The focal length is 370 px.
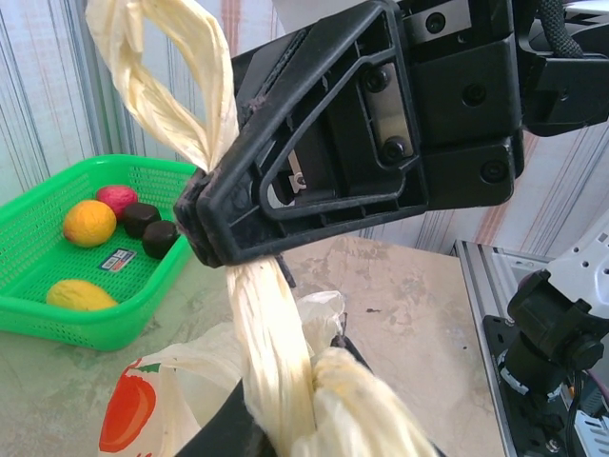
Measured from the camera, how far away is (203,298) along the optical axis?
0.530 metres

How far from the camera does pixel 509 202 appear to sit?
67.4cm

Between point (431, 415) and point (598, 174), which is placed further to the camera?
point (598, 174)

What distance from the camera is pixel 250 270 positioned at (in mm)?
83

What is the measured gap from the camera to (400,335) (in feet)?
1.674

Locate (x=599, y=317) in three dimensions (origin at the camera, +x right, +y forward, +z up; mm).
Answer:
(293, 360, -90)

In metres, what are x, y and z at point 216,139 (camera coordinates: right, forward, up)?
(-0.019, 0.082, 0.019)

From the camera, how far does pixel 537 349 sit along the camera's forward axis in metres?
0.410

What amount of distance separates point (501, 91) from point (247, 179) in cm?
8.0

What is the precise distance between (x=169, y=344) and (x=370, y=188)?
41.8 centimetres

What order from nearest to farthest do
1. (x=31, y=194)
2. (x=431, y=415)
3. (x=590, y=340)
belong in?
(x=590, y=340) < (x=431, y=415) < (x=31, y=194)

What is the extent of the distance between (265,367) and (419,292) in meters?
0.553

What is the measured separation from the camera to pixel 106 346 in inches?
16.75

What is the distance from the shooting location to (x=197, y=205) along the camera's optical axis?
0.237 feet

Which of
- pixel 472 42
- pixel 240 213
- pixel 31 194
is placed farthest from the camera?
pixel 31 194

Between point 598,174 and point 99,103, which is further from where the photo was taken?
point 99,103

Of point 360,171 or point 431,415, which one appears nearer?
point 360,171

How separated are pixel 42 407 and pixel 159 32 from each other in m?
0.599

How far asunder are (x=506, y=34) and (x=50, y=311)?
16.78 inches

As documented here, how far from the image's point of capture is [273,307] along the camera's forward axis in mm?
83

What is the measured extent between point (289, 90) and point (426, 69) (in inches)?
1.97

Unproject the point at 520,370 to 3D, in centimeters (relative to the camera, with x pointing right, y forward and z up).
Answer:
(25.8, 43.2, -17.0)

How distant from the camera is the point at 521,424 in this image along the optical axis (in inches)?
16.13
